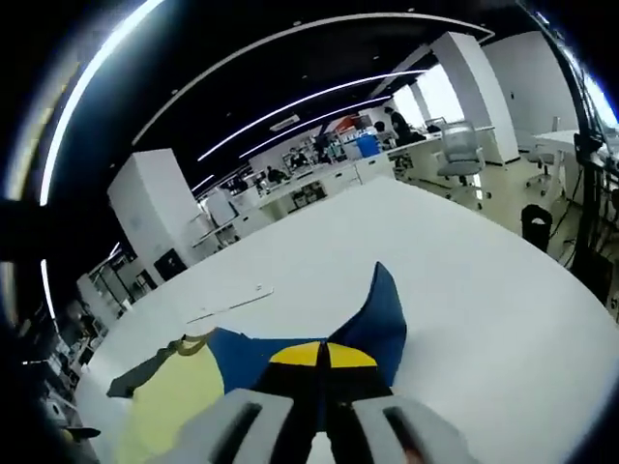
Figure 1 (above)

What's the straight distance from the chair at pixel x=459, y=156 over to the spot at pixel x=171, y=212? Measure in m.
3.662
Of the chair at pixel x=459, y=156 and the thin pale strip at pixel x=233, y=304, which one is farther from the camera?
chair
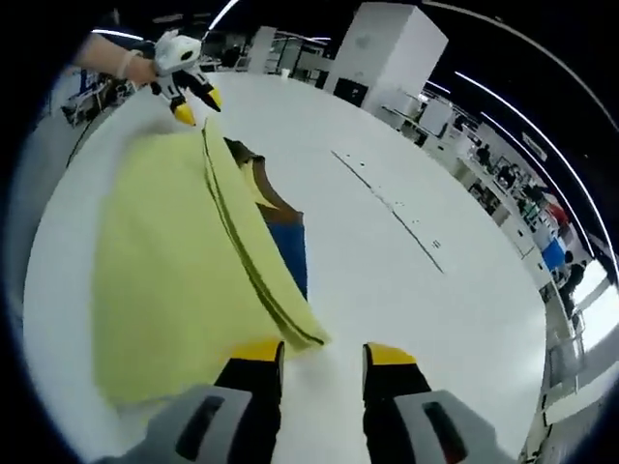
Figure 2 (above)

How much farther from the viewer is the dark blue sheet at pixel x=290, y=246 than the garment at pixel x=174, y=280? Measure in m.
0.054
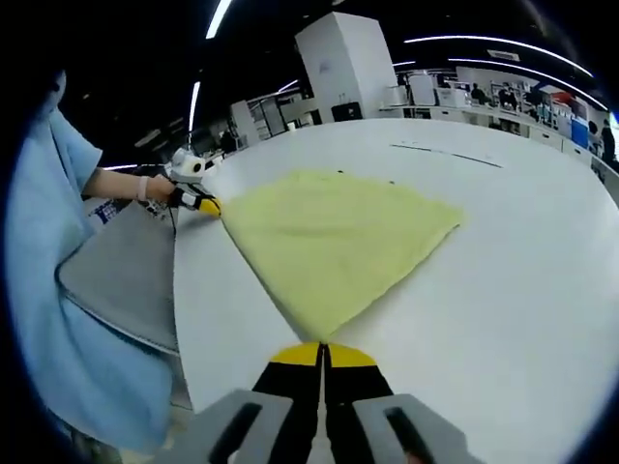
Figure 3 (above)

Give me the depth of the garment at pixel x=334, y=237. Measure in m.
0.209
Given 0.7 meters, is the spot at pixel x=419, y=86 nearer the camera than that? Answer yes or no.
no
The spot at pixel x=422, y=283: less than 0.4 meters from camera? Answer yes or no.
yes
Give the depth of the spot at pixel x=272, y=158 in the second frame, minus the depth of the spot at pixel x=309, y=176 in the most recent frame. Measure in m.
-0.117
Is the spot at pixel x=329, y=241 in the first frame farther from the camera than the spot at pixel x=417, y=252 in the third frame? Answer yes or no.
yes
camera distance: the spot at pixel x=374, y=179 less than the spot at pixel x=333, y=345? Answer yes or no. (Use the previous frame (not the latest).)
no
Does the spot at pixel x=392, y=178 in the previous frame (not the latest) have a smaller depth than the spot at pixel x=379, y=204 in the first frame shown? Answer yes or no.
yes
